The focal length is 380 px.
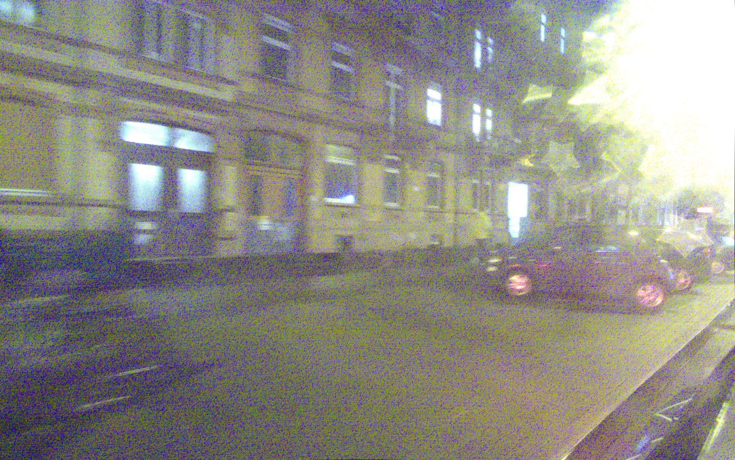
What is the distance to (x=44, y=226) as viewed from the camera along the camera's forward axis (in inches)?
343

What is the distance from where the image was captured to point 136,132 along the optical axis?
14.0m

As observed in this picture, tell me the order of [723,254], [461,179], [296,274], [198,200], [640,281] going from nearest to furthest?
1. [640,281]
2. [296,274]
3. [198,200]
4. [723,254]
5. [461,179]

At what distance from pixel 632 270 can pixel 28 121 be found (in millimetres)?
13144

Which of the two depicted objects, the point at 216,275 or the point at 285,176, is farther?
the point at 285,176

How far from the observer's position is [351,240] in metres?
12.0

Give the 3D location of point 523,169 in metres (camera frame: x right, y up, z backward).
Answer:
(9.66, 3.23, -22.80)

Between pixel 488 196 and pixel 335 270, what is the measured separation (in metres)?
14.1

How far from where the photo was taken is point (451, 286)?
27.0ft

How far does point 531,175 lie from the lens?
2348cm

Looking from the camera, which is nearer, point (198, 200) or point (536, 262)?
point (536, 262)

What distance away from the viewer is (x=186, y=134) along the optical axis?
13.7 metres

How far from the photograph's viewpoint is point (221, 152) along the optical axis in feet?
36.8

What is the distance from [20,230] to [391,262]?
29.9 feet

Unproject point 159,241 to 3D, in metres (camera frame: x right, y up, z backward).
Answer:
(-5.58, -0.41, -10.44)

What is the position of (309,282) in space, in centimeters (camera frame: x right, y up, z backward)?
(-112, -115, -796)

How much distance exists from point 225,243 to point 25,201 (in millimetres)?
4552

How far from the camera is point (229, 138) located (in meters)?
11.3

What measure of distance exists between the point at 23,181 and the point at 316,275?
693cm

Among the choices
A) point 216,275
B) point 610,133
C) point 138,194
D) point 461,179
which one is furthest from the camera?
point 610,133

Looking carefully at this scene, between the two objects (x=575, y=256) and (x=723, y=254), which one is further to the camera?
(x=723, y=254)

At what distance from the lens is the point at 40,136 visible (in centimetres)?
879

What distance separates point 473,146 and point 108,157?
604 inches
